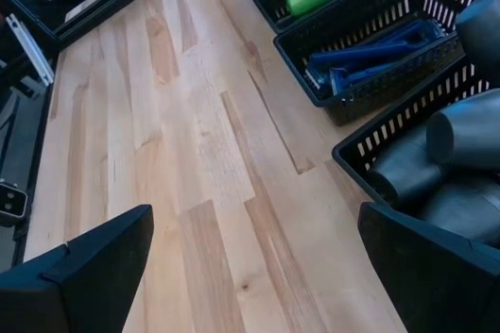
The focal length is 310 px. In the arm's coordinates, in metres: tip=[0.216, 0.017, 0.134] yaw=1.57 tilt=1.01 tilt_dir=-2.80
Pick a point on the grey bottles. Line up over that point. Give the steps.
Grey bottles: at (476, 141)
Going straight down, the gripper lands at: (344, 291)
Gap right in the image ≈ 0.091 m
Gap up in the image ≈ 0.056 m
Image right, in the arm's axes = (cos(yaw), sin(yaw)) = (cos(1.57), sin(1.57)) = (0.001, 1.000)
Image up, in the arm's axes = (-sin(yaw), cos(yaw)) = (-1.000, 0.001)
Move = gap right * image right + gap up * image up = 0.091 * (0.001, 1.000) + 0.056 * (-1.000, 0.001) = (-0.056, 0.091) m
Target = tip + move = (0.216, 0.017) + (-0.056, 0.091) = (0.160, 0.108) m
Length of the move = sqrt((-0.056)^2 + 0.091^2) = 0.107 m
Lined up before the move (within 0.02 m)? 0.107 >= 0.02, so no
